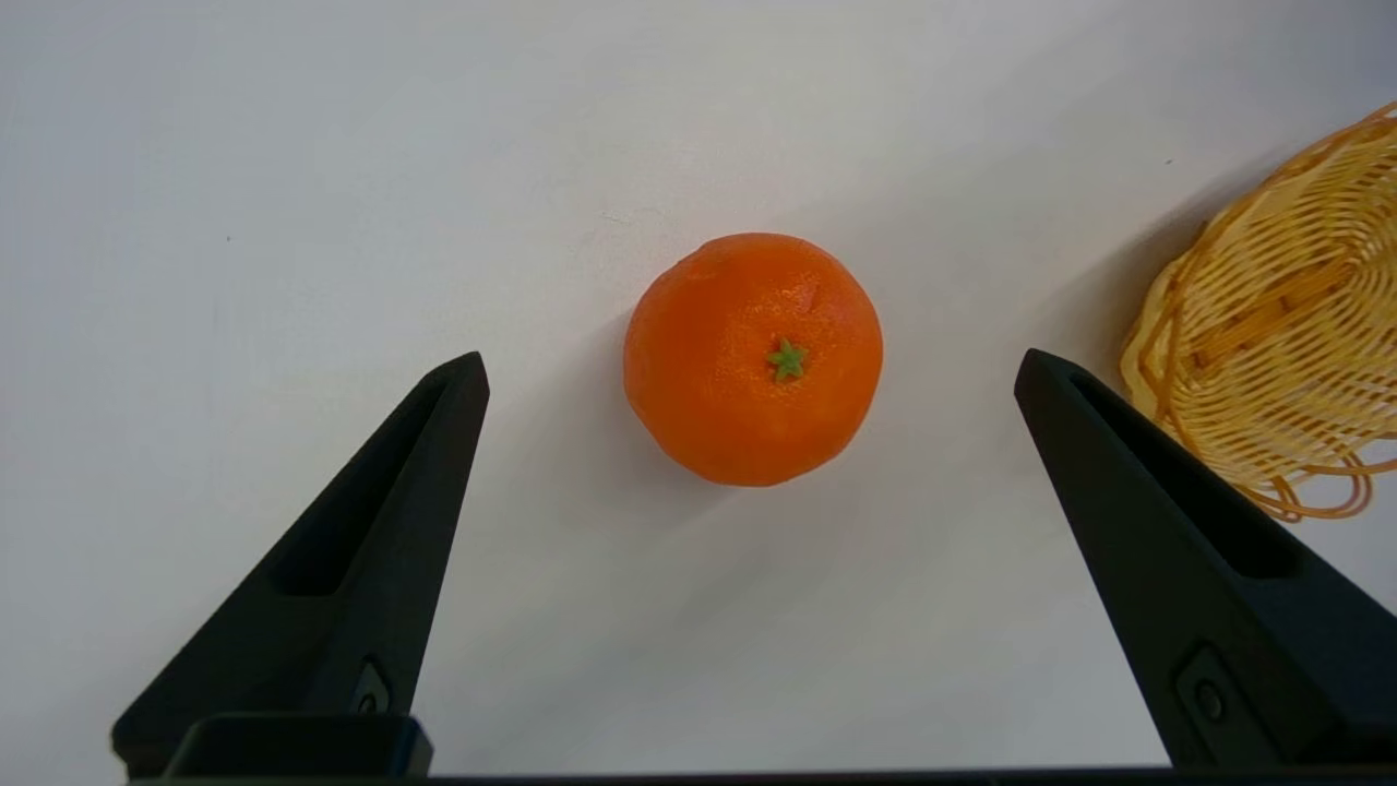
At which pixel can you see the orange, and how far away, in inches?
(754, 359), 7.2 inches
